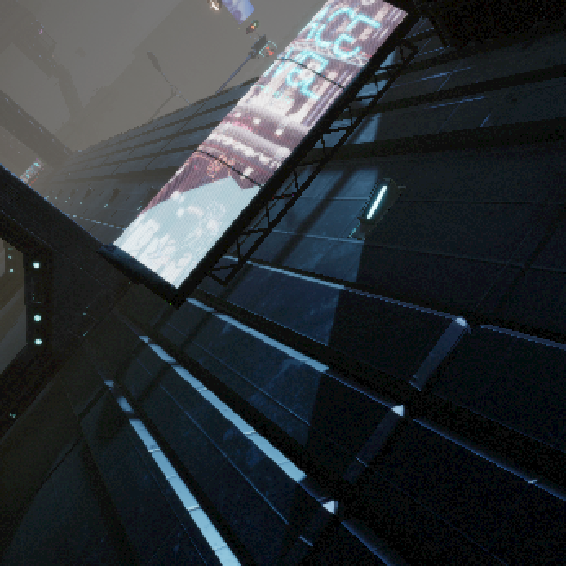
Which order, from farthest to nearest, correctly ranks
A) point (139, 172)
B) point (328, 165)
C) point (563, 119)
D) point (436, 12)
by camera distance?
point (139, 172) → point (328, 165) → point (436, 12) → point (563, 119)

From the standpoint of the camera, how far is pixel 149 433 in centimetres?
706

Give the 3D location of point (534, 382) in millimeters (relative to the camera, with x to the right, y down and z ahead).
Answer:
(1732, 679, 3320)

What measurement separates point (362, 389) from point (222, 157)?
10291 mm

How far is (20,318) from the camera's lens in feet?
63.9

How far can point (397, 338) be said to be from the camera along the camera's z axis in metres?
4.67

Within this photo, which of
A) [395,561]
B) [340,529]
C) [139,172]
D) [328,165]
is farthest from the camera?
[139,172]

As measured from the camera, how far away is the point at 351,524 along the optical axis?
3662 millimetres

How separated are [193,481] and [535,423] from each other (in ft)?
12.3

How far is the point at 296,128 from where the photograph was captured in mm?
11554

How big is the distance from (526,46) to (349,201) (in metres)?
2.98

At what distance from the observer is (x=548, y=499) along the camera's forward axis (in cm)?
271

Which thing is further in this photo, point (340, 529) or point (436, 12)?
point (436, 12)

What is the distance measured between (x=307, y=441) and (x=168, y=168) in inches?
575

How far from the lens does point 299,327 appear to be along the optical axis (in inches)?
237

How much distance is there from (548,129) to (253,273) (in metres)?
4.34

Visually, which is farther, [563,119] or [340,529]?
[563,119]

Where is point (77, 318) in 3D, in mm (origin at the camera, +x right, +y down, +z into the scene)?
(-4024, 819, 11384)

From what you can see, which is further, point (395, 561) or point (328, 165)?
point (328, 165)

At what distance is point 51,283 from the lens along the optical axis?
11.2 metres

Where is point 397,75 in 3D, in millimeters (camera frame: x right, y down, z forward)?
(1967, -3398, 9125)

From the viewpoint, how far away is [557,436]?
294 cm

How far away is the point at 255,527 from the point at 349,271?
3290mm
